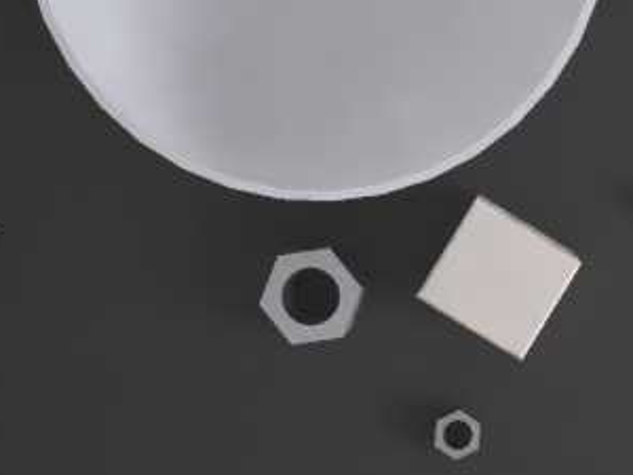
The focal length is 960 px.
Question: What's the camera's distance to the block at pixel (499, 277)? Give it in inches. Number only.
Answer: 12.2

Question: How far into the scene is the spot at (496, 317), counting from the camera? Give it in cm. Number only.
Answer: 31.2

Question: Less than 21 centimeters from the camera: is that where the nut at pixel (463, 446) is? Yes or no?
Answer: No

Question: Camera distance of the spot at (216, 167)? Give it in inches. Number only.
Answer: 12.1

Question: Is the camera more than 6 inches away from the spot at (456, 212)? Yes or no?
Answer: Yes

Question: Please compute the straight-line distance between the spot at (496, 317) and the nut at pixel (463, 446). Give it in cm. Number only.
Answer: 6.6

